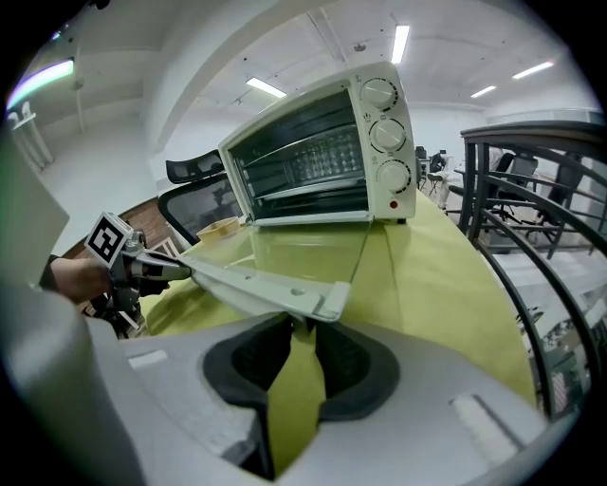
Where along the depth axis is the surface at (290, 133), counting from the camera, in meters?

About 0.29 meters.

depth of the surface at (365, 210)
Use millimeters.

About 256 millimeters.

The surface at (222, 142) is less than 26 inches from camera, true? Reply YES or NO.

YES.

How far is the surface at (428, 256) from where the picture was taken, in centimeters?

About 16 centimeters.

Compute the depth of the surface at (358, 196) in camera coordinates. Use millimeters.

About 286 millimeters.

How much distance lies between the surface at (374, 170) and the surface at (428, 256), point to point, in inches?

About 6 inches.

